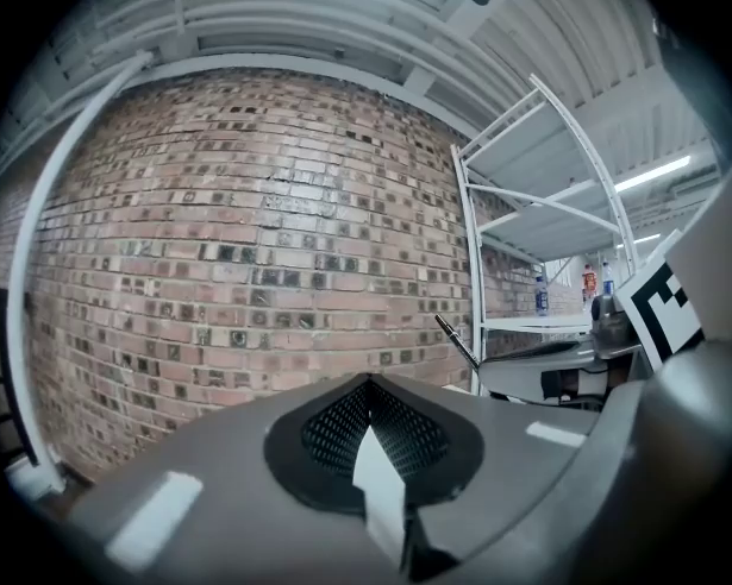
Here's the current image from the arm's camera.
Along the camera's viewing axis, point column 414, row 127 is 82.0 centimetres out.
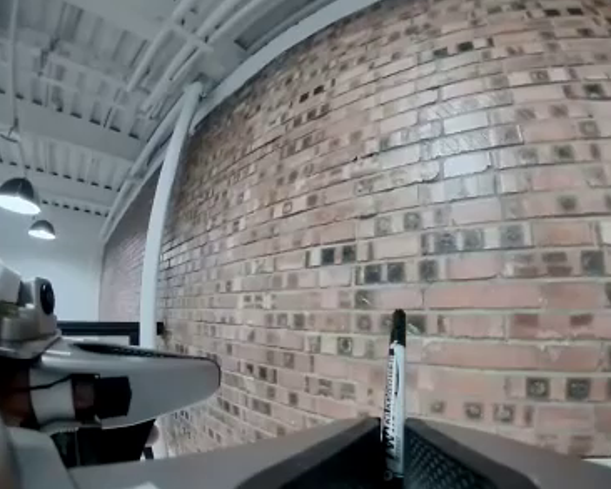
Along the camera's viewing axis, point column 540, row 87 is 40.7 centimetres out.
